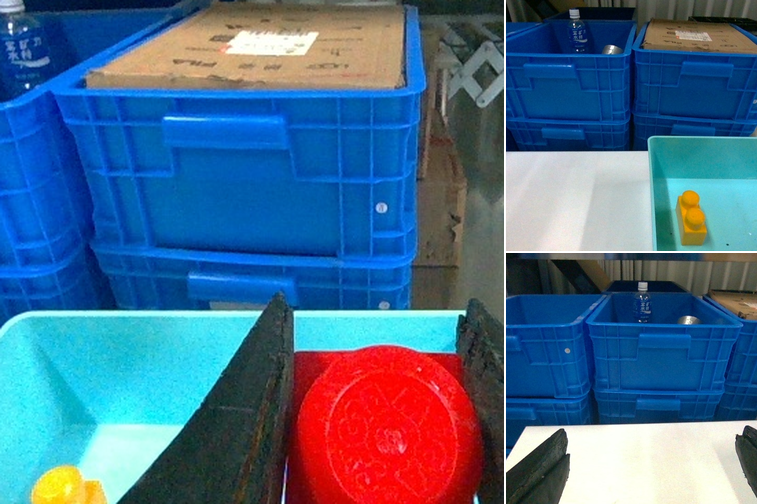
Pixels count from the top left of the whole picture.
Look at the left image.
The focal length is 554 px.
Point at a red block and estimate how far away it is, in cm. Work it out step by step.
Position in the image: (385, 433)
Edges: (294, 426), (478, 426)
Span in pixels = 478 - 294 = 184 px
Physical span ≈ 2.7 cm
Distance from the camera = focal length * physical span / span in pixels = 554 * 2.7 / 184 = 8.1 cm
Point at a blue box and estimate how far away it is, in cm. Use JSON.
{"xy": [41, 376], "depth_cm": 37.8}
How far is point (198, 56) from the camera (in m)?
0.593
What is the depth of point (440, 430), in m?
0.076
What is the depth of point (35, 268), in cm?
49.9
